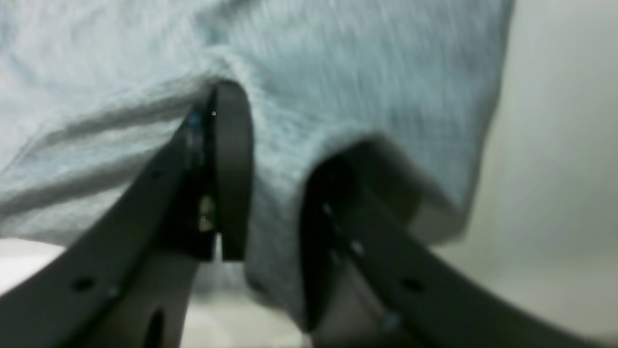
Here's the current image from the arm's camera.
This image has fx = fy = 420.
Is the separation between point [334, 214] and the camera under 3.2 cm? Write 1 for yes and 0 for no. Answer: 0
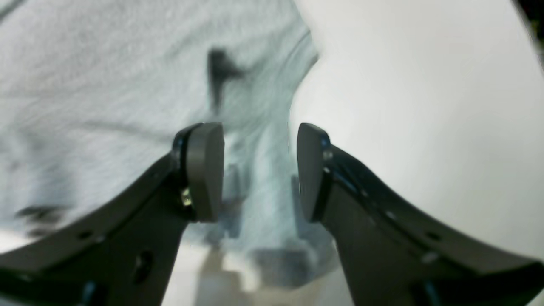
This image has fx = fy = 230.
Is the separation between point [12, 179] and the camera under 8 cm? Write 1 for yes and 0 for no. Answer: 0
